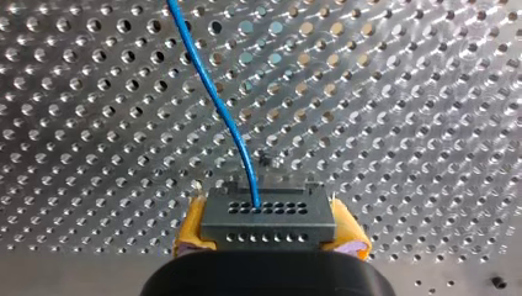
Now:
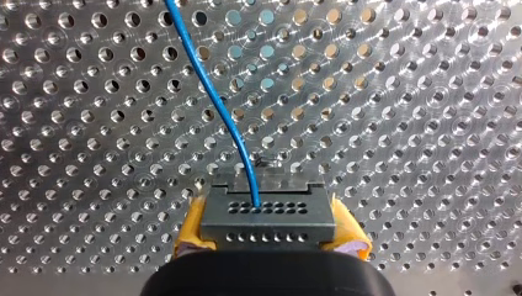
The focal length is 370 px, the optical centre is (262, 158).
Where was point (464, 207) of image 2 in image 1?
[450, 205]
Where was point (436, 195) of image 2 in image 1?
[424, 193]
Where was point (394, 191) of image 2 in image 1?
[385, 188]
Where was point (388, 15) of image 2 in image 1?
[386, 29]
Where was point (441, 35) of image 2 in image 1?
[434, 49]
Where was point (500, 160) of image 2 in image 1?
[484, 164]
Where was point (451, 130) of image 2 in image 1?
[440, 135]
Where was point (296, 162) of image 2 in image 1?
[296, 159]
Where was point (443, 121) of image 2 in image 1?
[433, 127]
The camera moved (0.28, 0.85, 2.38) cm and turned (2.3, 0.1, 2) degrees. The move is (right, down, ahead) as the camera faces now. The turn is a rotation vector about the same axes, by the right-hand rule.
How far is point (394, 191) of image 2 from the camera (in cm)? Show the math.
Match in image 1: (385, 188)
Lens distortion: small
With the camera's turn undone = (385, 188) rotated by (-2.3, -0.1, -2) degrees = (386, 199)
Shift in x = 386 - 394 = -8 px, too small to triangulate
Depth ≈ 27.2 cm
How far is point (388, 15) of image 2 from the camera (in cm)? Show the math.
Match in image 1: (386, 29)
Lens distortion: small
With the camera's turn undone = (386, 29) rotated by (-2.3, -0.1, -2) degrees = (379, 41)
Shift in y = 41 - 15 = 26 px
Pixels from centre = 41 - 158 = -117 px
Depth = (focal length × move down - pixels from centre × move ahead) / shift = (370 × 0.85 - (-117) × 2.38) / 26 = (314.5 - (-278.46)) / 26 = 592.96 / 26 = 22.8 cm
